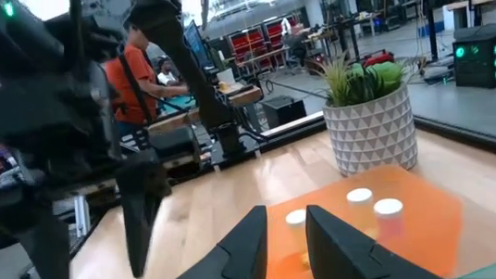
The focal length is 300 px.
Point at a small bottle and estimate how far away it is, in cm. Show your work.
Position in the image: (388, 208)
Opposite edges: (377, 219), (402, 218)
Size in pixels = sqrt((402 - 377)^2 + (219 - 218)^2) = 25 px
Real size: about 2.3 cm
Distance from the camera = focal length * real size / size in pixels = 300 * 2.3 / 25 = 27.6 cm
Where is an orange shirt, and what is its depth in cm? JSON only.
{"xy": [132, 110], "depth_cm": 202.5}
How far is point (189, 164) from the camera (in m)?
0.262
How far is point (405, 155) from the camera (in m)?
0.456
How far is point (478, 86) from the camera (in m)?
3.112
